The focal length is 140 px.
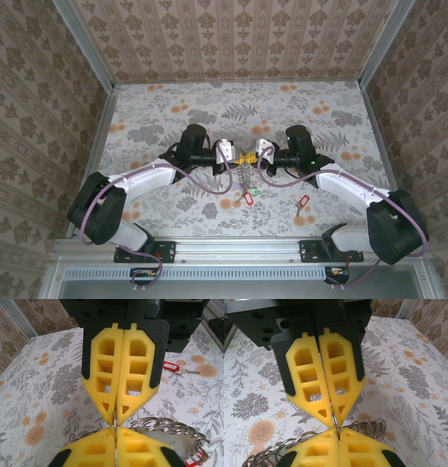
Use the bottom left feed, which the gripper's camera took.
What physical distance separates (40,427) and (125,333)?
0.311 meters

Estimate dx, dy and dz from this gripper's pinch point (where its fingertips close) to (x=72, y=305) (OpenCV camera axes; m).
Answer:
(-0.031, -0.090, 0.002)

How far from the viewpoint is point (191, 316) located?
0.098 m

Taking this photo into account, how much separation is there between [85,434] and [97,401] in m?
0.204

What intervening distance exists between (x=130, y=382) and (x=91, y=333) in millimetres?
41

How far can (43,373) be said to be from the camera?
0.443 metres

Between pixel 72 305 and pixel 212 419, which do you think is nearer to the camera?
pixel 72 305

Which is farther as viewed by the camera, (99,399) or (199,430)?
(199,430)

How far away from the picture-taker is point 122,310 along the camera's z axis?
8.6cm

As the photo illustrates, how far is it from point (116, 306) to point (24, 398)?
404mm

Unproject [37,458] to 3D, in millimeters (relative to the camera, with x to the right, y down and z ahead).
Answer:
(-148, 145, 262)

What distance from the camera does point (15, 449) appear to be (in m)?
0.285

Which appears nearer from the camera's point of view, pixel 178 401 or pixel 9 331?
pixel 178 401

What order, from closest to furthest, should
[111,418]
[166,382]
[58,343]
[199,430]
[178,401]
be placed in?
[111,418], [199,430], [178,401], [166,382], [58,343]

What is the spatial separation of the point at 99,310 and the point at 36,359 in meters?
0.507

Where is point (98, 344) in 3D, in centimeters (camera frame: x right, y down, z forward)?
(-0.9, -2.5, 8.8)

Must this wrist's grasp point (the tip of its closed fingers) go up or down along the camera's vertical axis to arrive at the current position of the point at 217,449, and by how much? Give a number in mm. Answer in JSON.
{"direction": "down", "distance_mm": 65}

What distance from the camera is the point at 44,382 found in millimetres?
411

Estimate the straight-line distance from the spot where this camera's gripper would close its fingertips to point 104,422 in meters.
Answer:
0.190

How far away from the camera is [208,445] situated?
0.682 ft

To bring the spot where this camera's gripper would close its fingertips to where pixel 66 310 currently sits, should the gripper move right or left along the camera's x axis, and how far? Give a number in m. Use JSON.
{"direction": "left", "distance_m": 0.037}

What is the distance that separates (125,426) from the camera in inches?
10.25

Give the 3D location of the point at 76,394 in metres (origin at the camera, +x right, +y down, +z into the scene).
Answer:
(-0.094, 0.029, 0.345)

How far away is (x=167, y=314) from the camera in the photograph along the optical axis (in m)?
0.101

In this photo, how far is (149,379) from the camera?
3.27 inches

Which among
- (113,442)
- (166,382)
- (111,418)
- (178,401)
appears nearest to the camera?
(113,442)
